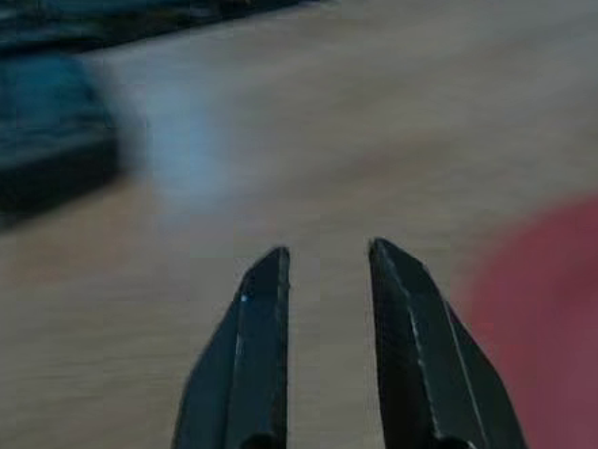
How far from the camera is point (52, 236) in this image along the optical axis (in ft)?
0.932

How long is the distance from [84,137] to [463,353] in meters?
0.260

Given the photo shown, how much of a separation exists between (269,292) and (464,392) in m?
0.031

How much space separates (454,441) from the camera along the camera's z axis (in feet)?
0.215

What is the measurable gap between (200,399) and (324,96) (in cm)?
31.7

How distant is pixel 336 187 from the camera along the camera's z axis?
0.294 metres

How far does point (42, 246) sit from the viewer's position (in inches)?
10.99

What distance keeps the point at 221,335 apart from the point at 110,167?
0.247m

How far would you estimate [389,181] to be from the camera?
295 millimetres

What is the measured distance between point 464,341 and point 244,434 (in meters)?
0.033

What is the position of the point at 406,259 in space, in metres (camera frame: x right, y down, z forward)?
(0.018, 0.006, 0.094)

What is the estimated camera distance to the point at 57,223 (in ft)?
0.957

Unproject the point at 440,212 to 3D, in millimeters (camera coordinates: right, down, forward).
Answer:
(68, -6, 273)

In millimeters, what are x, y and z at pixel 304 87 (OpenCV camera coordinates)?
(4, -93, 381)

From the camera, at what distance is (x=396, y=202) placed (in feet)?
0.923

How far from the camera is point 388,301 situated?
0.298 ft

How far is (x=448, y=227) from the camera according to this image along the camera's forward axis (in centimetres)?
26.5
